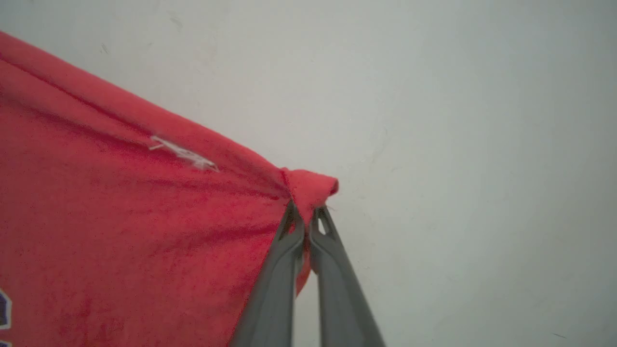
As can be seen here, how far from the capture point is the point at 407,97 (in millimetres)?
199

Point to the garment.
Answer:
(145, 217)

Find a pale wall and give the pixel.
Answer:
(458, 121)

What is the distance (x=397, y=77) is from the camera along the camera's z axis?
0.641 feet

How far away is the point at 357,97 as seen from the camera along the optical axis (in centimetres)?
19.7
